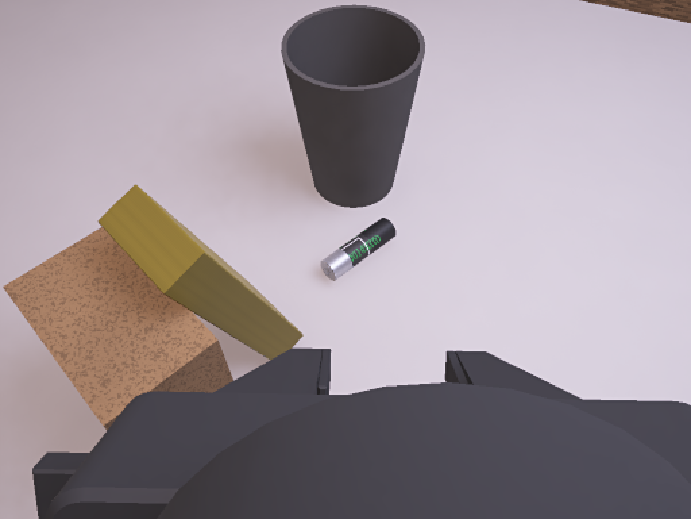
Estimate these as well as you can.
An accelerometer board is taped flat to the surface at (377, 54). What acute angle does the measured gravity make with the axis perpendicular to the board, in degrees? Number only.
83
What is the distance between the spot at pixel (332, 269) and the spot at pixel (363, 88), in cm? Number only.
10
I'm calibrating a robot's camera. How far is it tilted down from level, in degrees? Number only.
53
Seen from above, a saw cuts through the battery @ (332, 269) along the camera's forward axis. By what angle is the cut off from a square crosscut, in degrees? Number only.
42
